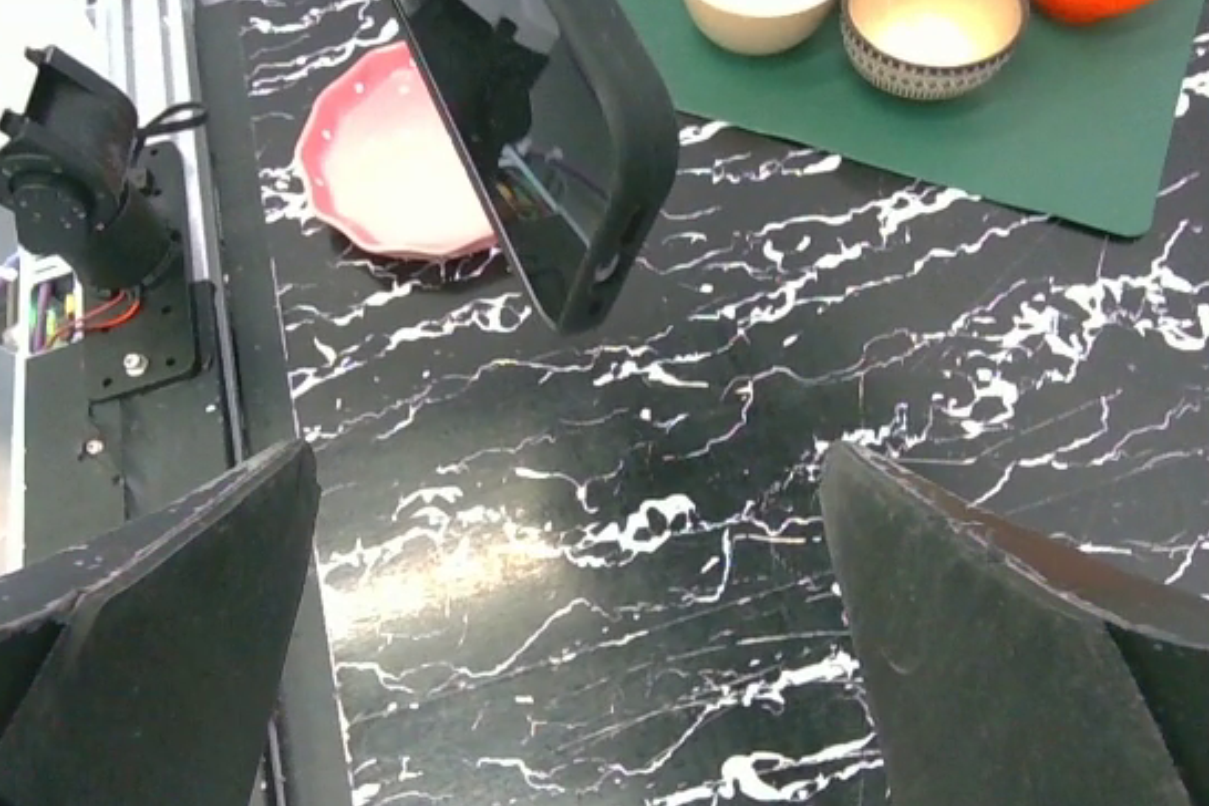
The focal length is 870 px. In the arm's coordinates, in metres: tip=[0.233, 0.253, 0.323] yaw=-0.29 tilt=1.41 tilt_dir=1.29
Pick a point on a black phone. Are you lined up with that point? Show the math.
Black phone: at (548, 87)
Where the gripper would land if lowered vertically: (625, 716)
Error right in the image: about -0.001 m
Error up in the image: about 0.058 m
Image right, in the arm's axes = (cos(yaw), sin(yaw)) = (cos(-0.29), sin(-0.29)) = (0.958, -0.286)
Image up, in the arm's axes = (-sin(yaw), cos(yaw)) = (0.286, 0.958)
Move = error right * image right + error up * image up = -0.001 * (0.958, -0.286) + 0.058 * (0.286, 0.958) = (0.016, 0.056) m
Goal = tip + move = (0.233, 0.253) + (0.016, 0.056) = (0.249, 0.309) m
Distance to move = sqrt(0.016^2 + 0.056^2) = 0.058 m
Lined up (within 0.02 m)? 0.058 >= 0.02, so no
